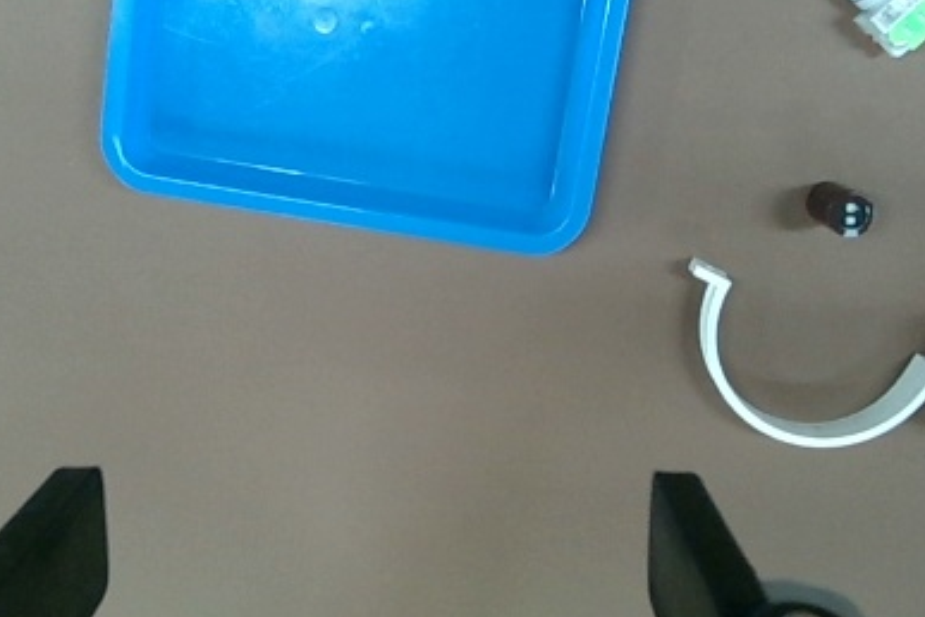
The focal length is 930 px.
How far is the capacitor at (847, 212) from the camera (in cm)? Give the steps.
Actual size ~ 4.5 cm
Opposite edges: (808, 193), (870, 224)
Apparent size = sqrt((870 - 808)**2 + (224 - 193)**2) = 69 px
Distance = focal length * actual size / apparent size = 930 * 4.5 / 69 = 60.7 cm
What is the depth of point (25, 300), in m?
0.666
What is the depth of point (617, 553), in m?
0.673
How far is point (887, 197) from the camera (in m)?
0.624
